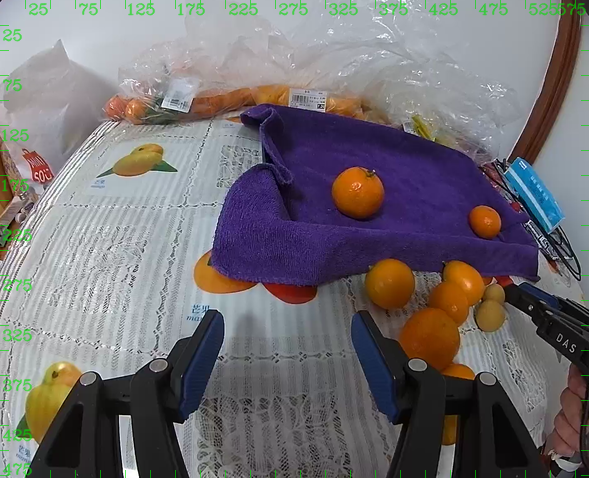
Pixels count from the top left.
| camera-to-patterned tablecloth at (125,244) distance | 0.157 metres |
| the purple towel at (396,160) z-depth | 0.316 metres |
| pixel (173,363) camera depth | 0.071 metres |
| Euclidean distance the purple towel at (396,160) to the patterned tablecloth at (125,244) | 0.325 metres |
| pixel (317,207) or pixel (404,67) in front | pixel (317,207) |
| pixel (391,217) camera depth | 0.229 metres |
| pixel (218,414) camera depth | 0.103 metres |
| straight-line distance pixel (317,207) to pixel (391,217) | 0.073 metres |
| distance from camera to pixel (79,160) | 0.212 metres |
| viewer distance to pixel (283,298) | 0.158 metres |
